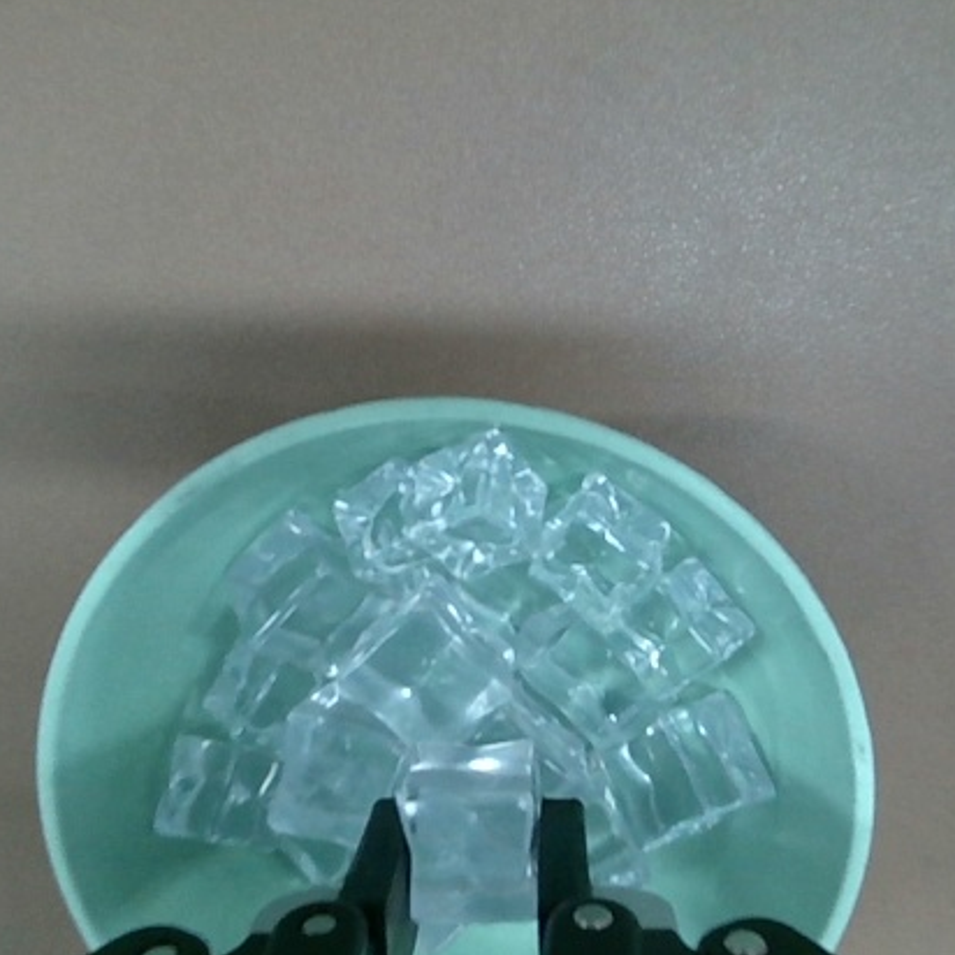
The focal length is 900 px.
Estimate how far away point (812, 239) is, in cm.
17.2
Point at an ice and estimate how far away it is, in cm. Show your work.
Position in the image: (467, 798)
Edge pixels: (464, 745), (472, 921)
Apparent size = sqrt((472 - 464)^2 + (921 - 745)^2) = 176 px
Actual size: about 2.8 cm
Depth = focal length * actual size / apparent size = 900 * 2.8 / 176 = 14.3 cm
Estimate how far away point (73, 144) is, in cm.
17.2
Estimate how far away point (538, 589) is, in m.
0.16
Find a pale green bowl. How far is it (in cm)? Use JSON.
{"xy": [147, 624], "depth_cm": 15.3}
